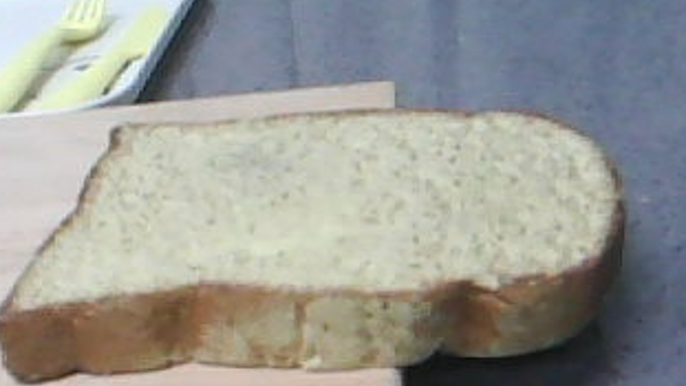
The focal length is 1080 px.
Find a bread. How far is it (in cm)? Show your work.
Pixel: (389, 234)
Endpoints: (39, 252), (623, 228)
Apparent size = √((623 − 39)² + (252 − 228)²) = 584 px
True size ≈ 14.2 cm
Distance = focal length × true size / apparent size = 1080 × 14.2 / 584 = 26.3 cm
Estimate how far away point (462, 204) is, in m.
0.272
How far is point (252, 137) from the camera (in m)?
0.328
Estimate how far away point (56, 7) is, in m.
0.618
